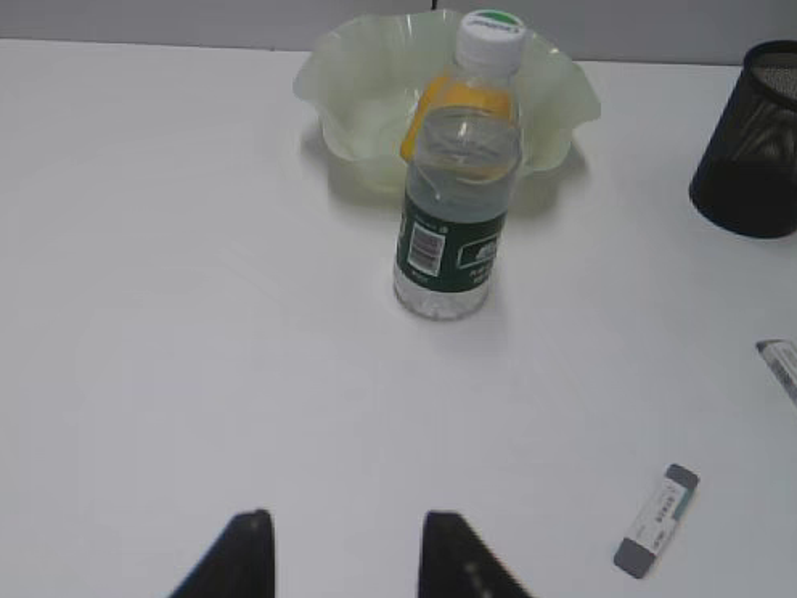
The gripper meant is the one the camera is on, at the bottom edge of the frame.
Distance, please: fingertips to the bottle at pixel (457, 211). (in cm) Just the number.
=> 32.1
